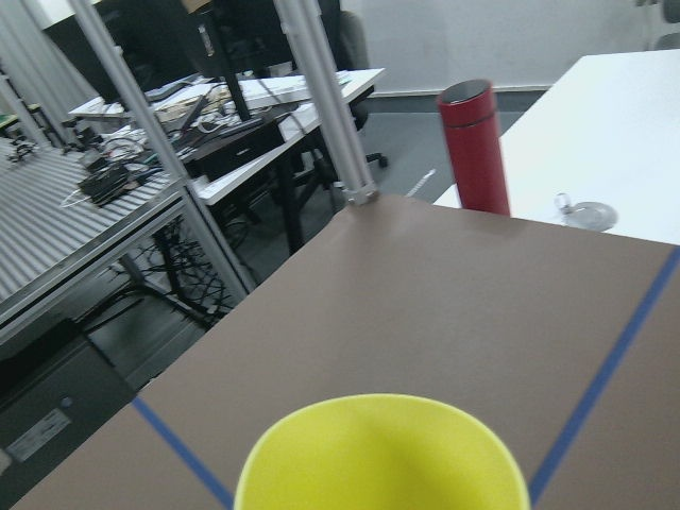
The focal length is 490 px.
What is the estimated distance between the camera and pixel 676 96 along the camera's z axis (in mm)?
824

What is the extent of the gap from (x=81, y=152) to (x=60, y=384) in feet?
2.903

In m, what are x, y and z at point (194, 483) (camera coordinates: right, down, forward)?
(-0.128, 0.201, 0.435)

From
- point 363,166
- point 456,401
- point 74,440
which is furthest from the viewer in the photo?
point 74,440

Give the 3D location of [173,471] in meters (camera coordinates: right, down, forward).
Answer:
(-0.153, 0.198, 0.454)

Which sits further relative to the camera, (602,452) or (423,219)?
(423,219)

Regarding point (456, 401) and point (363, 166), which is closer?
point (456, 401)

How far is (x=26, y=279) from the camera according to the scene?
3.312 feet

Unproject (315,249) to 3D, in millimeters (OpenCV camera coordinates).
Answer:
(-33, -11, 653)

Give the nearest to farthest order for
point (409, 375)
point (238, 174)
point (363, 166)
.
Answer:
point (409, 375)
point (363, 166)
point (238, 174)

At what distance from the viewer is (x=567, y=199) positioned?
2.291ft

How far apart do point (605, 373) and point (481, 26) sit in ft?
8.128

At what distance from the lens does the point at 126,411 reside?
0.540m

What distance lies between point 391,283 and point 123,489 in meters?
0.332

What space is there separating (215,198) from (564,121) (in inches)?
31.02

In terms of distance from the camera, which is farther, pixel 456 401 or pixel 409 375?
pixel 409 375

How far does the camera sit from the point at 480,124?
22.33 inches

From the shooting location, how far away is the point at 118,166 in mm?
1232

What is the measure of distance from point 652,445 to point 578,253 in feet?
0.671

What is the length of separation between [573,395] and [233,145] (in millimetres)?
1069

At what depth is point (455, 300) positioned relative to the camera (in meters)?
0.492

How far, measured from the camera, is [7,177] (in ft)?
5.924

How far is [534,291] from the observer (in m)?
0.464
